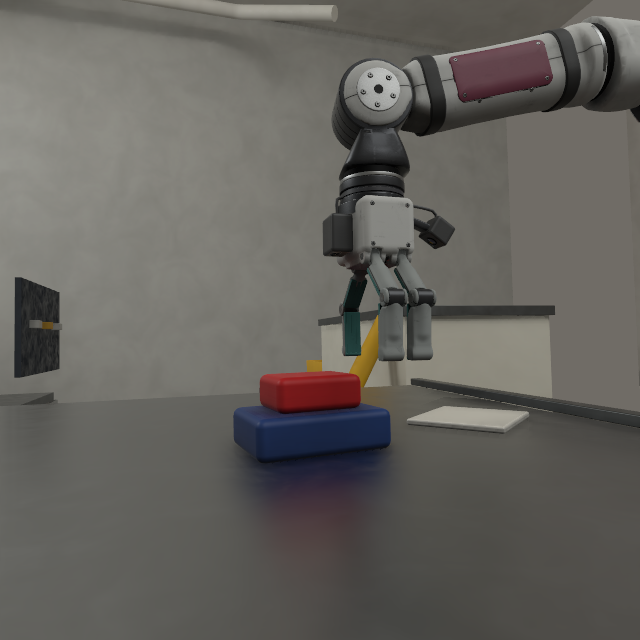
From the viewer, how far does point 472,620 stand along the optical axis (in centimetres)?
18.5

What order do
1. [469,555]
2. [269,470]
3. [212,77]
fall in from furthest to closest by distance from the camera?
[212,77], [269,470], [469,555]

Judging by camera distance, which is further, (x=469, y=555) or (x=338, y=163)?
(x=338, y=163)

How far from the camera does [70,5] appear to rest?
13.877 ft

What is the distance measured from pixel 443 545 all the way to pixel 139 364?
4356 mm

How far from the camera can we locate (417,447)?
18.72 inches

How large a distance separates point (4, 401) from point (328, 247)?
2856 mm

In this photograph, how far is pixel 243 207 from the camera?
15.025 feet

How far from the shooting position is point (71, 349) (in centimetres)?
411.0

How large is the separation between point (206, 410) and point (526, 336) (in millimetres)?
1082

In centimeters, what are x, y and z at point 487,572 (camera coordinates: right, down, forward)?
(7.9, 11.8, 22.2)

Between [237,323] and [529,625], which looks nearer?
[529,625]

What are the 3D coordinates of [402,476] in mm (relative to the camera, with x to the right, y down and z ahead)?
(66, 125, 378)

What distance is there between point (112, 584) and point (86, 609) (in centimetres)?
2.0

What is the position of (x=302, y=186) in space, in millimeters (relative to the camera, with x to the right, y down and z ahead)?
(-176, -1340, 4754)

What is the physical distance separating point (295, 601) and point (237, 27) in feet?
17.751

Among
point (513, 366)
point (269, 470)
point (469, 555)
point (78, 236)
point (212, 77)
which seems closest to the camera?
point (469, 555)

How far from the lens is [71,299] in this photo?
13.541ft

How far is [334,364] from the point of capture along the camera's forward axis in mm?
1978

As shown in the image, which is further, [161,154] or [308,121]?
[308,121]

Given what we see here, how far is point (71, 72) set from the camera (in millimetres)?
4208

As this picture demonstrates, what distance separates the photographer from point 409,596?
0.666ft

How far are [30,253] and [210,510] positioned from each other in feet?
14.780
